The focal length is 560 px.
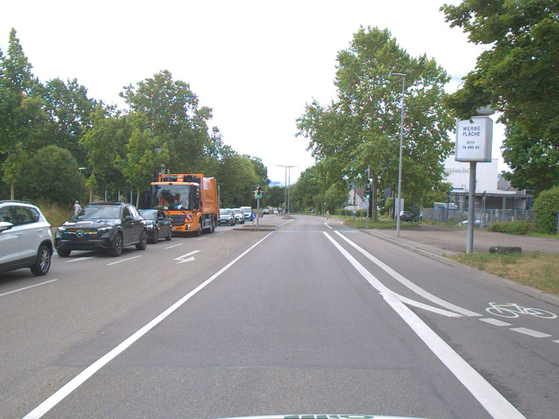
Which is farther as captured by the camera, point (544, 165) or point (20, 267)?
point (544, 165)

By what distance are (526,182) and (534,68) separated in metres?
32.2

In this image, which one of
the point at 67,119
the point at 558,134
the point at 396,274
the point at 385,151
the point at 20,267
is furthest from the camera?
the point at 67,119

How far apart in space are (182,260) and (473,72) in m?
9.21

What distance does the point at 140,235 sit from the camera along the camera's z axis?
20.4 metres

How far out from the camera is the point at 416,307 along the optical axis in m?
8.54

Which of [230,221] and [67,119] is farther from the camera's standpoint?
[67,119]

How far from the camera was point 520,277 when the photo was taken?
36.9 ft

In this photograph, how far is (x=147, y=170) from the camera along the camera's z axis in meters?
37.5

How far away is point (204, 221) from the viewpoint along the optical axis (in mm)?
32344

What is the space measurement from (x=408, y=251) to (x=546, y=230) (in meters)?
19.0

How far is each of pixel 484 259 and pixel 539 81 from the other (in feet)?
16.6

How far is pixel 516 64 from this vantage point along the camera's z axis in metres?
11.0

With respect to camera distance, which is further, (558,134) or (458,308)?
(558,134)

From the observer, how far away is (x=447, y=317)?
25.7ft

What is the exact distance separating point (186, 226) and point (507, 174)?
23.4 metres

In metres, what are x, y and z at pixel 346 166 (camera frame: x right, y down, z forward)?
(5.67, -3.51, 47.97)

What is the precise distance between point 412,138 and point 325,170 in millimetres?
8229

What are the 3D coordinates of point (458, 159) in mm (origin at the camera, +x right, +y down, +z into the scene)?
(5751, -1529, 17898)

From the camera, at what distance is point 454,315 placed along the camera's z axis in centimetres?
805

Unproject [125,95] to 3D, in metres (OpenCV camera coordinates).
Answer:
(-18.77, -13.24, 69.55)

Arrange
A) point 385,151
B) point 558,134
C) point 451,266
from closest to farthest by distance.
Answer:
point 558,134 → point 451,266 → point 385,151

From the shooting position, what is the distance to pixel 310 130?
4972 cm
